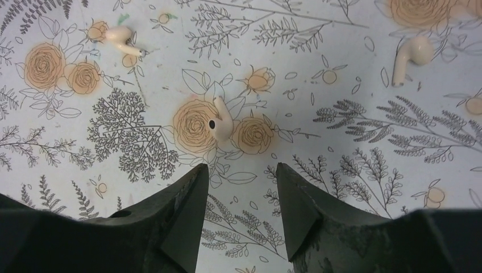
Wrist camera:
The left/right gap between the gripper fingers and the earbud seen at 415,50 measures 10.6 cm right.
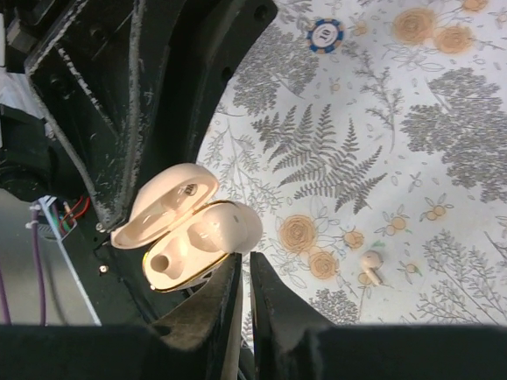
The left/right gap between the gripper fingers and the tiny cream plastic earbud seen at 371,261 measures 11.7 cm right.
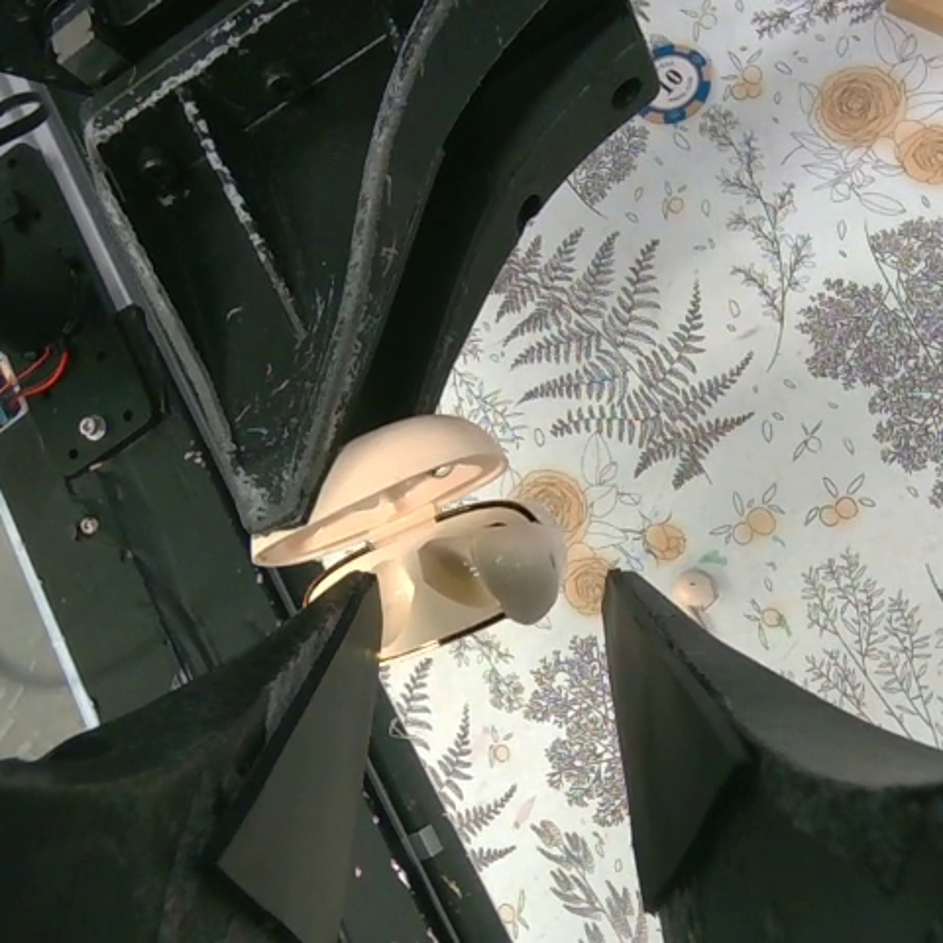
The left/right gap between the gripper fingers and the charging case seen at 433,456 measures 1.0 cm left.
